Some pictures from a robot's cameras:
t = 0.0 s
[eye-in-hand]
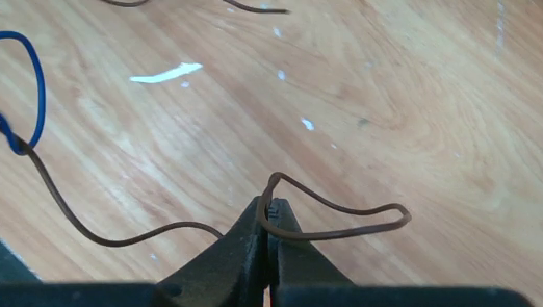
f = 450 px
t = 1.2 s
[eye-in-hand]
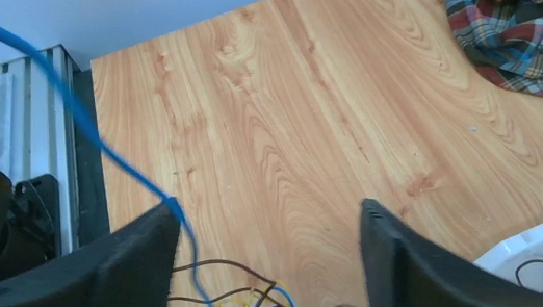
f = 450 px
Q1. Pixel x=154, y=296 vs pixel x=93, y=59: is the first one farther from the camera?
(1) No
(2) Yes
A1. 1

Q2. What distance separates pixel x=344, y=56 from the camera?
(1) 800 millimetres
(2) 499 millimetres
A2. 2

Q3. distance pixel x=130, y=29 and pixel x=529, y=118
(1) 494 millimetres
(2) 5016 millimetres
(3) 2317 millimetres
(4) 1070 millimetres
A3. 1

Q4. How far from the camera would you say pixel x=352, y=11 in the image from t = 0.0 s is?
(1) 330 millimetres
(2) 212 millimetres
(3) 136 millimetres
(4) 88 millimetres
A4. 2

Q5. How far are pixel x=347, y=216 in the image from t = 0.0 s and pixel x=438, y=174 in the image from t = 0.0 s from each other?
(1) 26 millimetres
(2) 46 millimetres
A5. 2

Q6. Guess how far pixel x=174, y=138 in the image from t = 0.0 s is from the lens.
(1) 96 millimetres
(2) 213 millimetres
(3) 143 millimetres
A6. 2

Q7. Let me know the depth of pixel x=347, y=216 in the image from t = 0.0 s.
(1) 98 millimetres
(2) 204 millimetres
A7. 2

